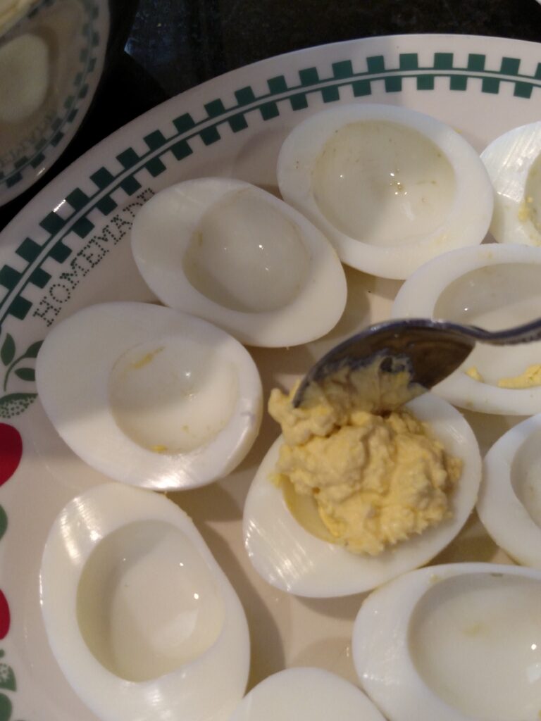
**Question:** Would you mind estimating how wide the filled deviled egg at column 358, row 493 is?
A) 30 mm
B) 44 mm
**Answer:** B)

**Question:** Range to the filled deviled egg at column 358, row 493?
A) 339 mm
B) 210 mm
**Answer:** B)

